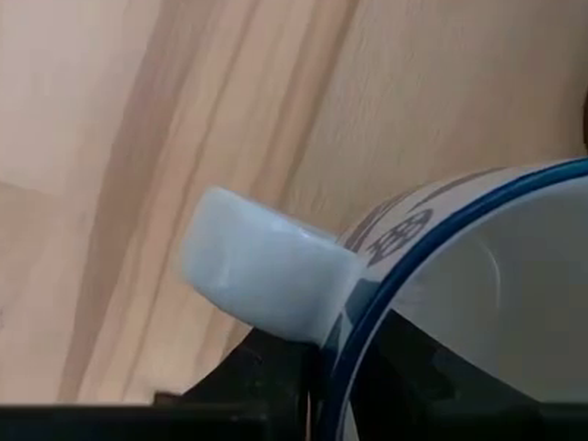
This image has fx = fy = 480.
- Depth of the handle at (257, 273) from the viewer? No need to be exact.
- 8cm.
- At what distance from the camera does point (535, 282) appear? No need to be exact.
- 14cm.
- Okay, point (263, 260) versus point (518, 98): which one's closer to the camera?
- Point (263, 260).
